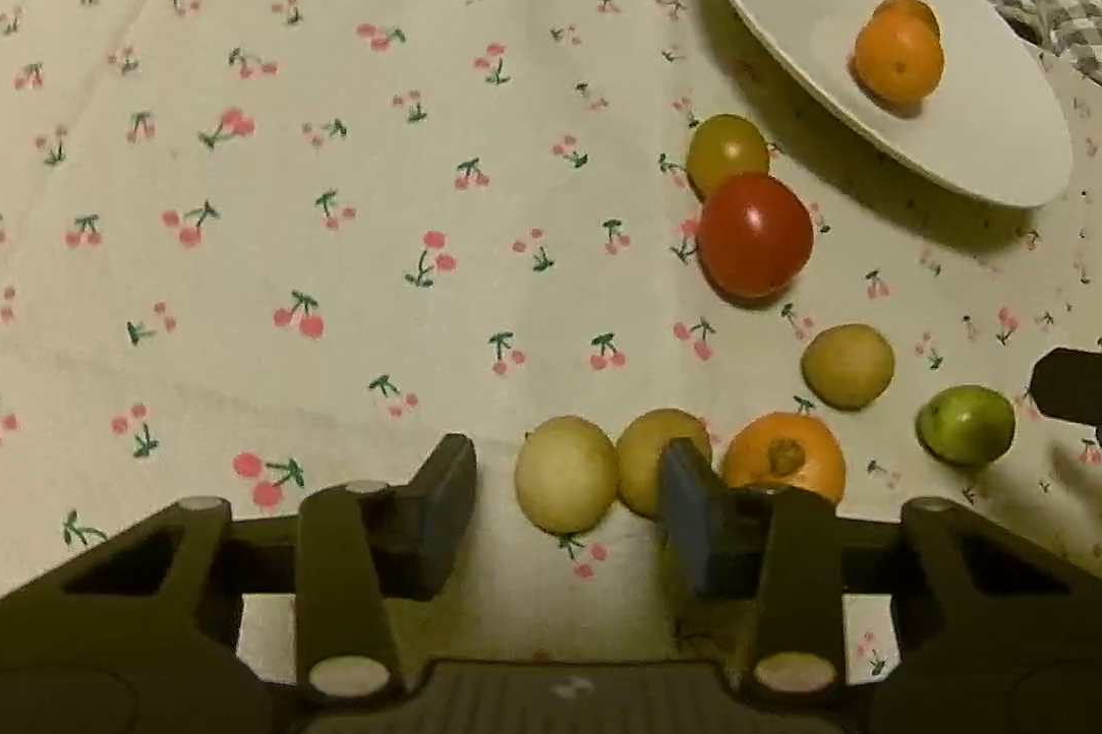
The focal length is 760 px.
straight-line distance the cherry-print cloth at x=244, y=154 to the pale yellow round fruit at x=567, y=475:
13 centimetres
which farther the pale yellow round fruit at x=567, y=475 or the cherry-print cloth at x=244, y=154:
the cherry-print cloth
